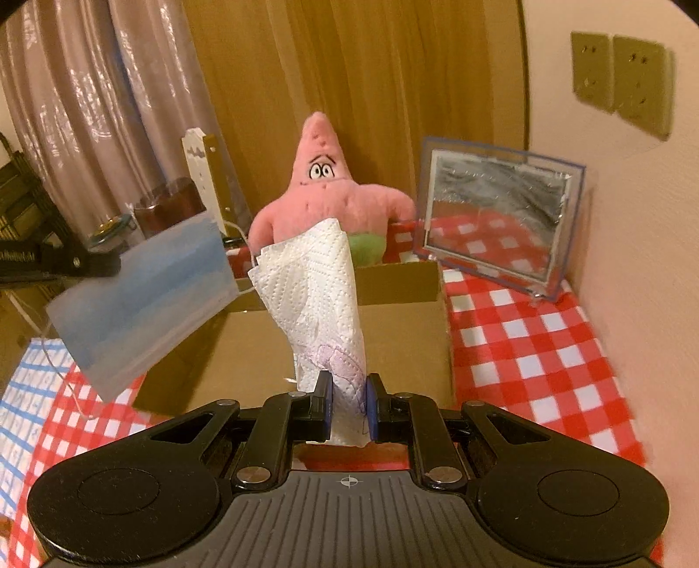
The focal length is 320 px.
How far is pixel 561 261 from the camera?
0.334 m

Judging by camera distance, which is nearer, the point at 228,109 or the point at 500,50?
the point at 500,50

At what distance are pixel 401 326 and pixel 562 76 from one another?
15.81 inches

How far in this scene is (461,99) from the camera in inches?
16.24

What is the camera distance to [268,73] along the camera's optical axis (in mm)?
397

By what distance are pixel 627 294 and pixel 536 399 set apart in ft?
0.507

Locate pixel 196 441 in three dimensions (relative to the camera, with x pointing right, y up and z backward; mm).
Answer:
(-35, -32, -65)

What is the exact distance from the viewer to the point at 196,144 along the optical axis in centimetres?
93.7

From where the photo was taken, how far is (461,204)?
40.0cm

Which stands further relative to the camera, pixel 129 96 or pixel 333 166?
pixel 129 96

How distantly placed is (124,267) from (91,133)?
1.727 meters

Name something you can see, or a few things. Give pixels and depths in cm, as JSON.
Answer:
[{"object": "crumpled white tissue", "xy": [315, 297], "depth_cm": 15.1}, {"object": "box", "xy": [406, 341], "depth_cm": 37.6}, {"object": "mask", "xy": [140, 301], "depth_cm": 23.0}, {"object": "plush", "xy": [323, 184], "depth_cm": 41.5}]

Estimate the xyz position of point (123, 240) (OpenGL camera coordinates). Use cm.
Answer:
(-39.8, 10.8, -47.1)

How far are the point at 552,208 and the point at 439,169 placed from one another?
15.8 cm

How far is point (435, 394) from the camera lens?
1.047 ft

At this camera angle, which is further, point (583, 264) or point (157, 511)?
point (583, 264)

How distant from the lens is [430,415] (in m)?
0.081

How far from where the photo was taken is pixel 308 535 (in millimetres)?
42
